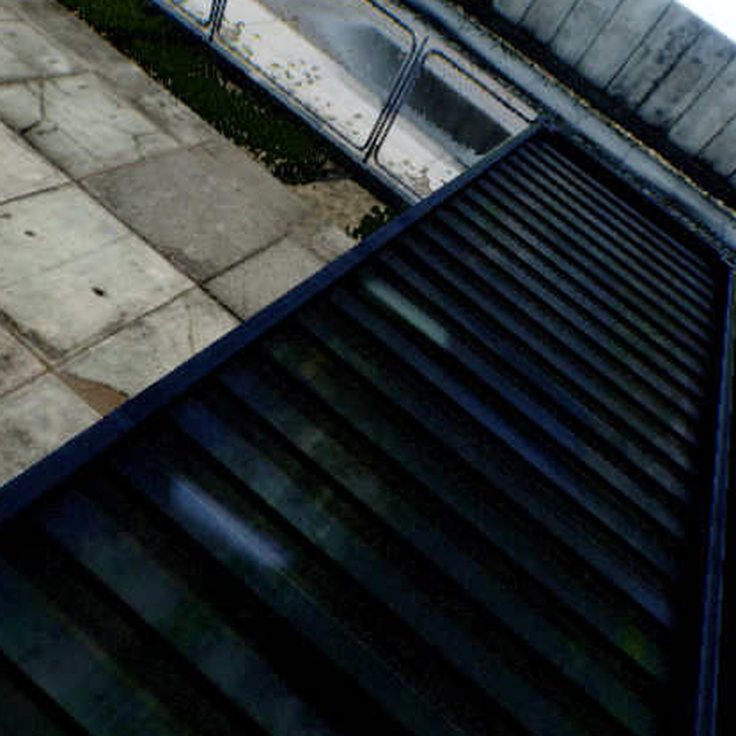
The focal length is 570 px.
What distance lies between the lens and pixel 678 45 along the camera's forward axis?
18.8 metres

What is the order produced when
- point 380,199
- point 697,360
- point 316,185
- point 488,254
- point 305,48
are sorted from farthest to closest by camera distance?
point 305,48
point 380,199
point 316,185
point 697,360
point 488,254

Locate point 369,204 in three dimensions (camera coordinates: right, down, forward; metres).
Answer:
(-0.01, -2.82, 10.19)

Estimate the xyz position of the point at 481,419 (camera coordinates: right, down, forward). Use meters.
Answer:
(0.57, 0.28, 2.96)

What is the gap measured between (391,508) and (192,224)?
6.14m

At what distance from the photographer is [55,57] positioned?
838 cm

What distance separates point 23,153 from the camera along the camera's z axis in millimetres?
6832

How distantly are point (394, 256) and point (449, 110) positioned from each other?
12.9 meters

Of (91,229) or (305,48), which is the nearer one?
(91,229)

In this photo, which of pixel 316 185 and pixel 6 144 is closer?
pixel 6 144

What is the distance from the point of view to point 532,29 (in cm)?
2035

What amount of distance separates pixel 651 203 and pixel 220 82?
788 cm

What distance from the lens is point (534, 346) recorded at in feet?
11.9

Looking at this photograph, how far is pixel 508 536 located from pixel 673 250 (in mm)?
4622

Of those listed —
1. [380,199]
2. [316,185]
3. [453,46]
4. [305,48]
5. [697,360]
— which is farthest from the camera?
[453,46]

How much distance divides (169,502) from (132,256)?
17.8 feet

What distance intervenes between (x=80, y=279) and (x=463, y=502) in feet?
17.1

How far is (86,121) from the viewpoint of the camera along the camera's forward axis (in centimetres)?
777

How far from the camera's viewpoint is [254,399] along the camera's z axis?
2.37m

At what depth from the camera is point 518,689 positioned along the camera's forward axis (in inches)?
82.0

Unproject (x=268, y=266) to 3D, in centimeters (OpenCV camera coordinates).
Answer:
(-135, -132, 759)

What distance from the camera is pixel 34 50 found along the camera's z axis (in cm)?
825
